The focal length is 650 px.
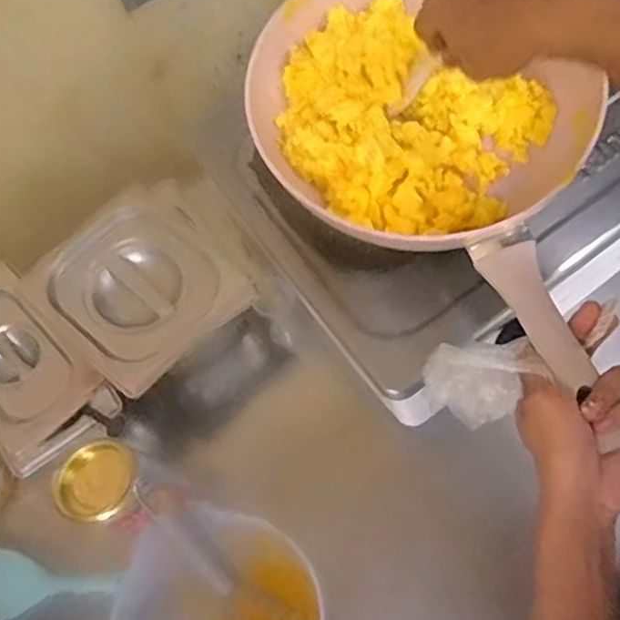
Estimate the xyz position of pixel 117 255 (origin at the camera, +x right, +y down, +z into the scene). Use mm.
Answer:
(-188, -53, 696)

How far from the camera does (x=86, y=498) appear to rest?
22.03 inches

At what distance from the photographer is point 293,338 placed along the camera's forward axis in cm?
74.6

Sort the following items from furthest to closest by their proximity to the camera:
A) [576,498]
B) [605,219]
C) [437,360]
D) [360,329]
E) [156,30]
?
[156,30] > [605,219] > [360,329] > [437,360] > [576,498]

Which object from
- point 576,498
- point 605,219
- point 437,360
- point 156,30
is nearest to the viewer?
point 576,498

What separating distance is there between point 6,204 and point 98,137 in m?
0.186

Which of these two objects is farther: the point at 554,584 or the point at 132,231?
the point at 132,231

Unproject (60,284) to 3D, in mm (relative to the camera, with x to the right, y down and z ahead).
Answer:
(-239, -23, 686)

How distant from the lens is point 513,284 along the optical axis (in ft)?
1.552

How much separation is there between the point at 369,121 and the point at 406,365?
0.218 m

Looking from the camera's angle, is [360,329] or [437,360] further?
[360,329]

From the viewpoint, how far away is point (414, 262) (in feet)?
1.980

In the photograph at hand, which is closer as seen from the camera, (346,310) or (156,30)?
(346,310)

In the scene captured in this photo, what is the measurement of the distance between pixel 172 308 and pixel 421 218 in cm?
26.9

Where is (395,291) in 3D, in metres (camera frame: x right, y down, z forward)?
(0.082, -0.017, 0.603)

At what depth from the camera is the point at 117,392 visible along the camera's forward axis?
637 mm

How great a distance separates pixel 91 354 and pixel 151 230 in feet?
0.456

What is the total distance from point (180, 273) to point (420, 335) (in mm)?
257

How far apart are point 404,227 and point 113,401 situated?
12.43 inches

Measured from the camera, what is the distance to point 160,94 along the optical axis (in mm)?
1132

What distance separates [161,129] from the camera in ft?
3.814

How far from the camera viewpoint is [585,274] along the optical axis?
0.656 m

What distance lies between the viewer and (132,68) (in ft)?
3.571
